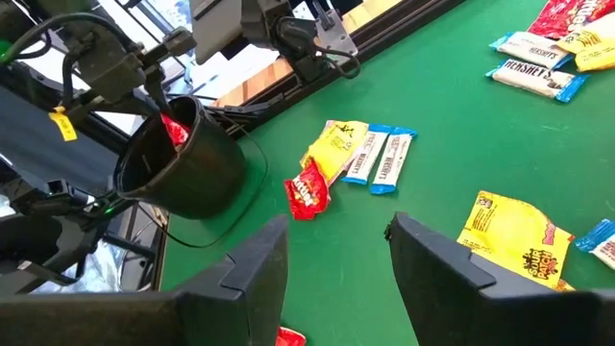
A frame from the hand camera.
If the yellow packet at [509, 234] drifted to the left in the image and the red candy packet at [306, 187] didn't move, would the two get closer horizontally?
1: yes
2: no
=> 1
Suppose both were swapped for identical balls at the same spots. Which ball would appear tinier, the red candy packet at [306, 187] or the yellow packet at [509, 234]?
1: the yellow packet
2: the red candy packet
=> 2
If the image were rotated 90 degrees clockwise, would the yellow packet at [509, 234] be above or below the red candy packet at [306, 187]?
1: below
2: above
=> 1
